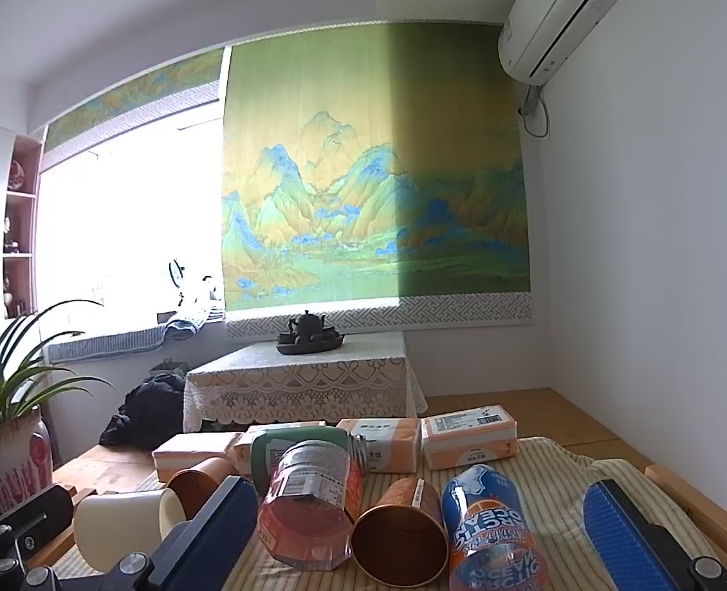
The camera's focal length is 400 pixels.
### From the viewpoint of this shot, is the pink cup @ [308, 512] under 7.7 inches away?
no

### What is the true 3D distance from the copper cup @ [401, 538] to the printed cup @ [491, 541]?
3.4 inches

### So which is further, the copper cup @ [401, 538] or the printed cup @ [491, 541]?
the copper cup

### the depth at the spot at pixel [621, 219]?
42.5 inches

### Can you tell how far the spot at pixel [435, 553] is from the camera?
9.6 inches

